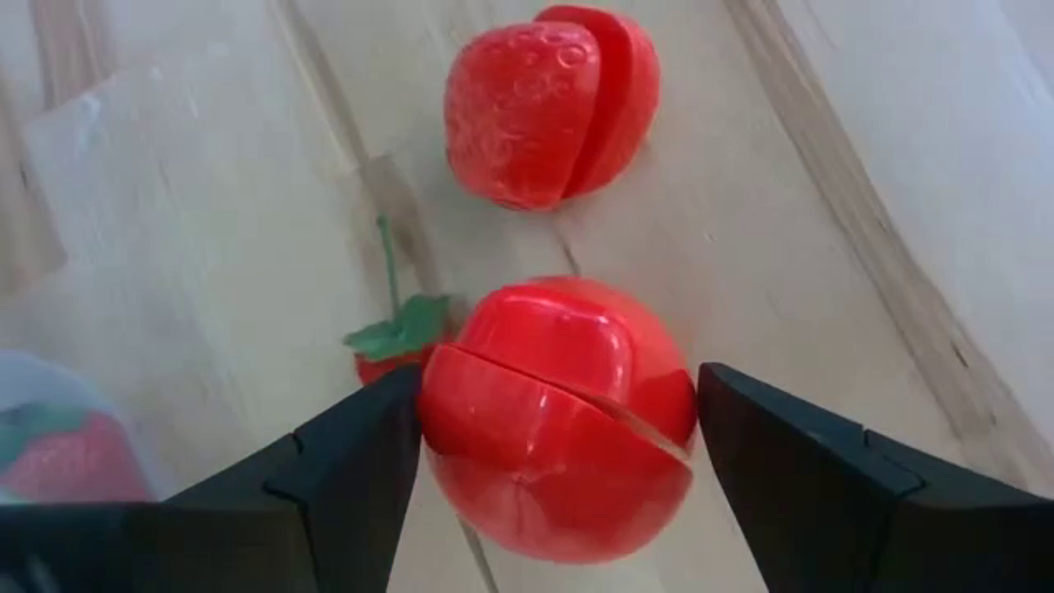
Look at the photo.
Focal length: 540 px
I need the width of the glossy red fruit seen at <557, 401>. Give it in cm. 5.4 cm
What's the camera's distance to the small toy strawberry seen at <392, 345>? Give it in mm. 131 mm
